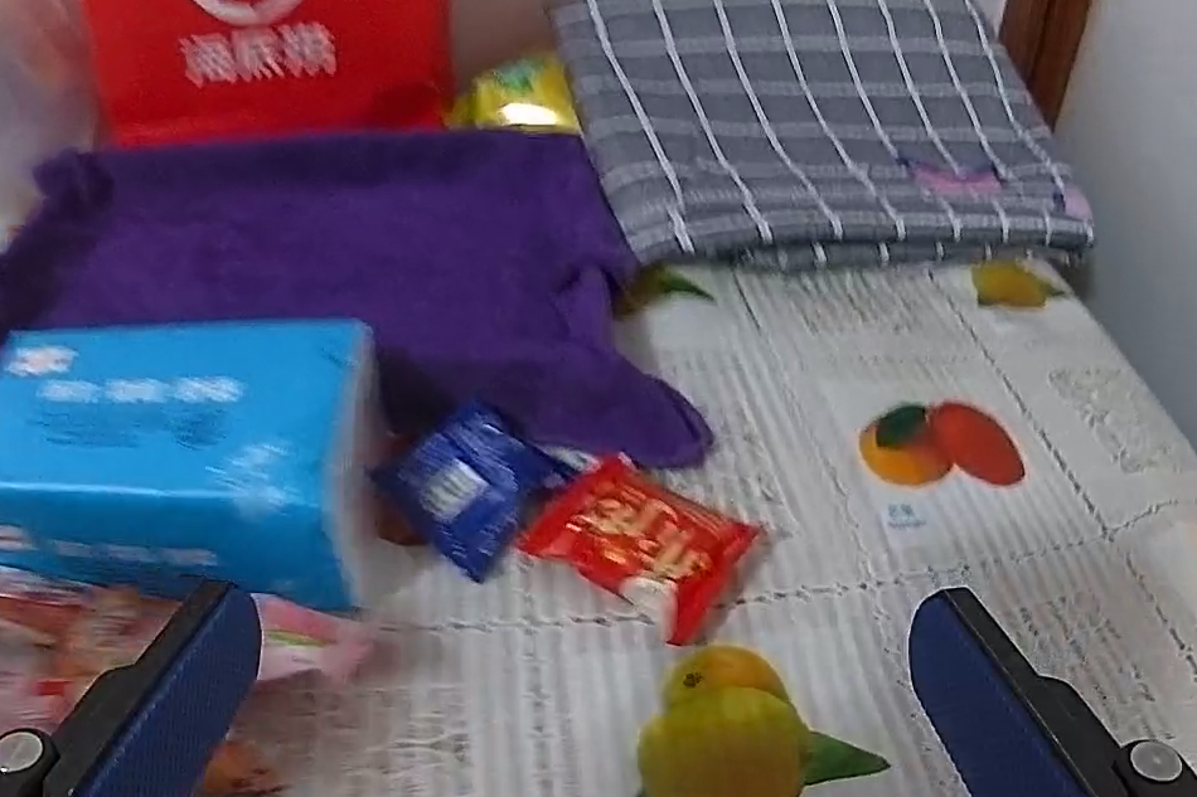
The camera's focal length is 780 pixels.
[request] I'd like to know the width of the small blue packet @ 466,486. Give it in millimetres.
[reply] 46 mm
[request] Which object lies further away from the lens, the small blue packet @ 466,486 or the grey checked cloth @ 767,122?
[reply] The grey checked cloth
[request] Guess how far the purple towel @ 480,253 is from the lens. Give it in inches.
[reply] 15.9 in
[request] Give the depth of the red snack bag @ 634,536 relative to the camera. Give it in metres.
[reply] 0.253 m
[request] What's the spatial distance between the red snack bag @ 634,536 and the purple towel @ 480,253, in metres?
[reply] 0.202 m
